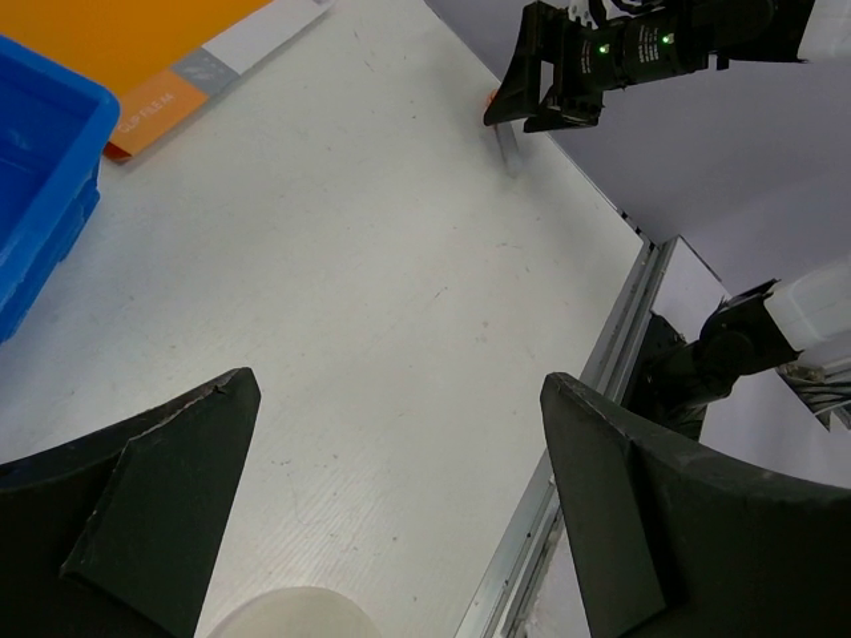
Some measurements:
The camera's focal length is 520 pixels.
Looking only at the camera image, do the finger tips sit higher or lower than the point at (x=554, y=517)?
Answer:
higher
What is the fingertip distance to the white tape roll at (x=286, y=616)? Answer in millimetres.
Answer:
207
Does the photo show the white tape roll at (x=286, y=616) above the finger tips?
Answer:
no
